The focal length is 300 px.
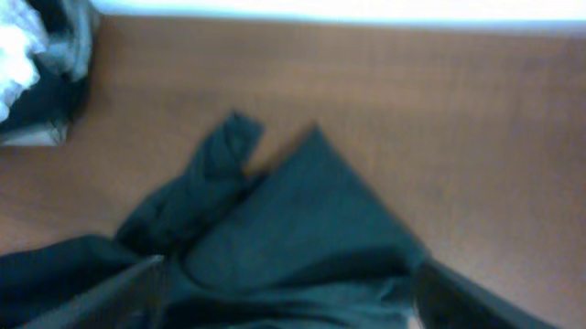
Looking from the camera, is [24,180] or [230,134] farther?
[24,180]

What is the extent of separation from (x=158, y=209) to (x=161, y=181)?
1.77 inches

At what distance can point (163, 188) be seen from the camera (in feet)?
1.515

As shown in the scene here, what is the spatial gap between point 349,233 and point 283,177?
0.394 feet

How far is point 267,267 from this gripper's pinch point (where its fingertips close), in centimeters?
31.9

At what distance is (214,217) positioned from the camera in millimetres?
430

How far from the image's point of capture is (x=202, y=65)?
1.680 ft

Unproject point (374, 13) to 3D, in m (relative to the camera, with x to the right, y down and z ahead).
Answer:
(0.128, -0.230, 0.452)

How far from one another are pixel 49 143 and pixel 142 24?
0.272 metres

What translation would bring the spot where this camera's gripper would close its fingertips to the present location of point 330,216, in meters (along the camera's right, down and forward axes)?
(0.055, 0.037, 0.308)

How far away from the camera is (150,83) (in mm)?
523

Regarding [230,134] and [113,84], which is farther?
[113,84]

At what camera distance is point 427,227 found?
14.93 inches

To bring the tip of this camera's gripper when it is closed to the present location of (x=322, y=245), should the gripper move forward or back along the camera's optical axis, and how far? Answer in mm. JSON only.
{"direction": "forward", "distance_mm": 297}

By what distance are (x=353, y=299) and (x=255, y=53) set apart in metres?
0.402

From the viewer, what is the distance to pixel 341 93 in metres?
0.451

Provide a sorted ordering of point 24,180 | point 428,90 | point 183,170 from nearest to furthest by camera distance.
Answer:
point 428,90, point 183,170, point 24,180

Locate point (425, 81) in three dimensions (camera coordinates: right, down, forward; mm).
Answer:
(197, -119, 432)

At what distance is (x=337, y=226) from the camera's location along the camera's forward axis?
39.7 centimetres

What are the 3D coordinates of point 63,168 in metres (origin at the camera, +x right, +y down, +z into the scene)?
(-0.391, 0.009, 0.508)

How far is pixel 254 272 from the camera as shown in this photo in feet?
1.299

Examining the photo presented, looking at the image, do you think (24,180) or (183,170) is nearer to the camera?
(183,170)

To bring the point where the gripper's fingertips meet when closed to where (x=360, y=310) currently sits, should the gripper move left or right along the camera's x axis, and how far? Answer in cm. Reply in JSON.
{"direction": "right", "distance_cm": 8.6}

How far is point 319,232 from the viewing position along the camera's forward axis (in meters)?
0.397

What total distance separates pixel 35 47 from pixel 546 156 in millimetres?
762

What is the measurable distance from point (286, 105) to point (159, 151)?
0.218m

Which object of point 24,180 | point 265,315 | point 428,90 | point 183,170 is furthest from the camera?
point 24,180
